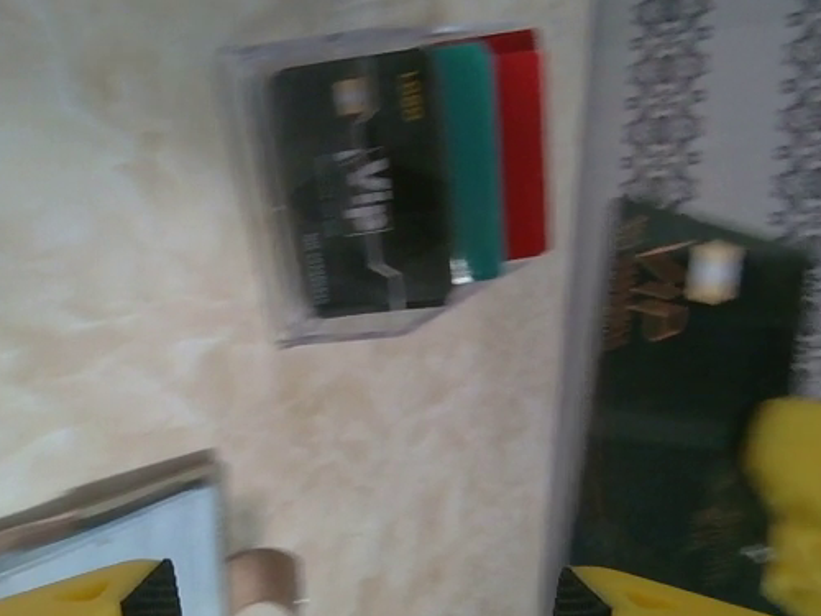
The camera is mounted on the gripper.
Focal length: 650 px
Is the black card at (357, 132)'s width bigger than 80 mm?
no

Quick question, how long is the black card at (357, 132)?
approx. 88 mm

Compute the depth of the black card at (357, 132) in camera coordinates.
approx. 224 mm

